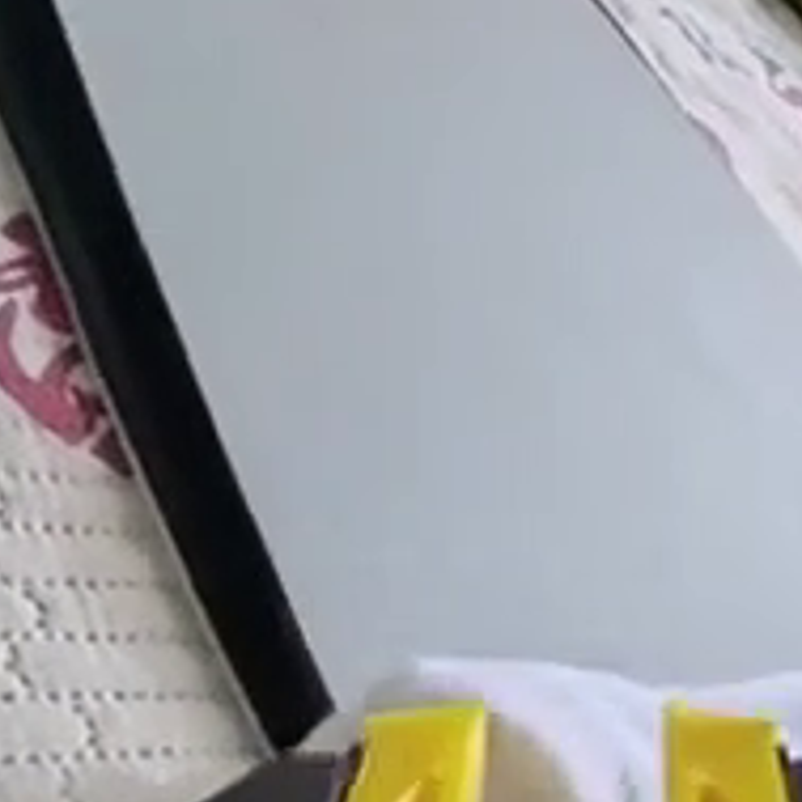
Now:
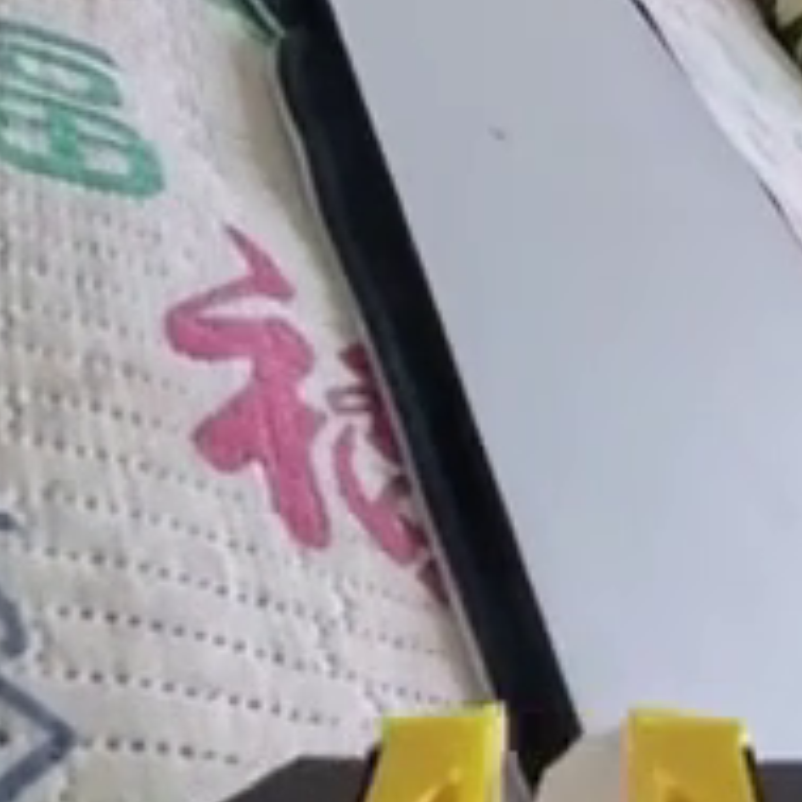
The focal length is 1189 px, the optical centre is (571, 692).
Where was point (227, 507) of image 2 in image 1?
out of view
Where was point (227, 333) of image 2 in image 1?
out of view
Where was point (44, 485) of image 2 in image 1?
out of view
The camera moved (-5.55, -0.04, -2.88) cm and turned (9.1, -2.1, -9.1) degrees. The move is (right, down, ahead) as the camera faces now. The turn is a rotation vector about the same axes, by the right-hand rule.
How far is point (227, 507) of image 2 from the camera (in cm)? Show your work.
In image 1: out of view, so can't triangulate
Depth ≈ 25.9 cm
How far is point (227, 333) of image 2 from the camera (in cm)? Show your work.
In image 1: out of view, so can't triangulate
Depth ≈ 29.5 cm
